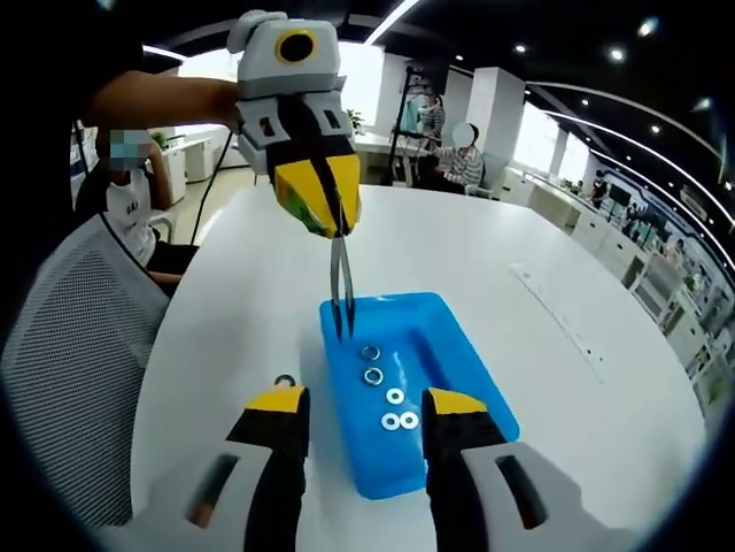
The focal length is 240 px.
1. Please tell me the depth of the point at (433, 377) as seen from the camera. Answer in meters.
About 0.220 meters
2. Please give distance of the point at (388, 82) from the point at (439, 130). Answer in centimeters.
About 251.2 centimeters
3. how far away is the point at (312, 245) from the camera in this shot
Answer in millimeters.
About 394 millimeters
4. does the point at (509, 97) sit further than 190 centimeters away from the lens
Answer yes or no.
Yes
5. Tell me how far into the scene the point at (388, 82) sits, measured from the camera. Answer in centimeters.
About 311.1 centimeters
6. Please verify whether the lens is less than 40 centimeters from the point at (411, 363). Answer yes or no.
Yes
